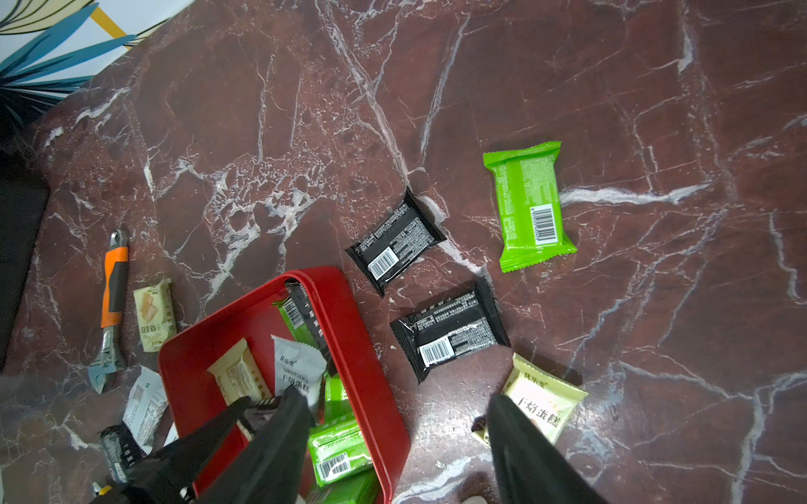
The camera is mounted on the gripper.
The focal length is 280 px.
If the gripper travels 10 cm the way it's pointing, do its fingertips stop short of the point level with the green packet at (536, 240)? (yes/no)
=> yes
To get to the green packet at (536, 240), must the white packet at (301, 364) move right or left in the picture?
=> right
To get the black packet at (399, 240) over to the red storage tray at (248, 319), would it have to go right or left in the image?
=> left
Would a robot that picked up the green packet at (536, 240) and carried it to the red storage tray at (248, 319) need to move it farther from the camera or closer to the camera?
=> farther
If the gripper moves 7 cm forward, will its fingertips overshoot the white packet at (301, 364)? (yes/no)
=> no
To bring the red storage tray at (248, 319) over to the black packet at (399, 240), does the robot need to move it down or up in the image?
=> up
